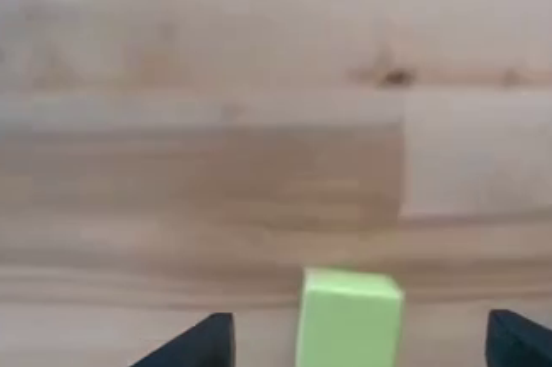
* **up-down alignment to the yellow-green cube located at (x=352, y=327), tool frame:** down 3.1 centimetres
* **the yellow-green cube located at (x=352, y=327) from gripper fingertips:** 6.5 centimetres
